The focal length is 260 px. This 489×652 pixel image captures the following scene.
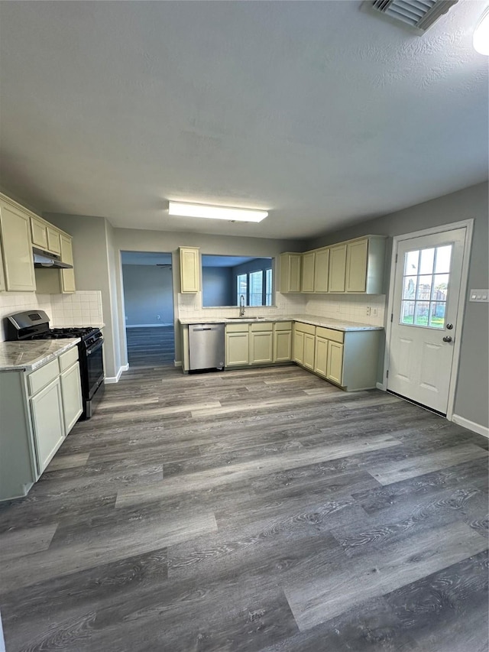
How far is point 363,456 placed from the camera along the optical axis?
231cm

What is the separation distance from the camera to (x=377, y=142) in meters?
1.93

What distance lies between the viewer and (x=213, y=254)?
5129 mm

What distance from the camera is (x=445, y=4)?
99cm

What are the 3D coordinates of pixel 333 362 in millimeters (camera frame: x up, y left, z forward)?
(-554, -1344, 3975)

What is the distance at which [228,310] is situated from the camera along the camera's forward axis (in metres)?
5.40

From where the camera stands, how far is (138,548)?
1.49 metres

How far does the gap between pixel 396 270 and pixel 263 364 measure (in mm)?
2709

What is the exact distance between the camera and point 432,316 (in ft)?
10.2

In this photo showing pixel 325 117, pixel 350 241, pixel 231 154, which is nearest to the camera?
pixel 325 117

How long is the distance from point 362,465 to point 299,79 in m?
2.67

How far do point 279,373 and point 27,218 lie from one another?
155 inches

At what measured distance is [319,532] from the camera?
159cm

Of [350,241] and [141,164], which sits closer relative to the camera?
[141,164]

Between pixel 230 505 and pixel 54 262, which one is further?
pixel 54 262

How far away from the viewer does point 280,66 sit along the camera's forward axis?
4.19ft

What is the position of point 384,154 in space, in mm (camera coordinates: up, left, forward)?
(1366, -1119, 2102)

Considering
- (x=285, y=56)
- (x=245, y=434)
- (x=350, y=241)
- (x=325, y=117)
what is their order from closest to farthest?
(x=285, y=56)
(x=325, y=117)
(x=245, y=434)
(x=350, y=241)

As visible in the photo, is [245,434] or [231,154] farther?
[245,434]

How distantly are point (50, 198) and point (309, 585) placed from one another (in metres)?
4.15

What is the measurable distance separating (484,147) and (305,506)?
2.91 meters

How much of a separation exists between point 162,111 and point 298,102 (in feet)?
2.66

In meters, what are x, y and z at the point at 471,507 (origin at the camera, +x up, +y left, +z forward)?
(-1.22, -1.52, 1.77)
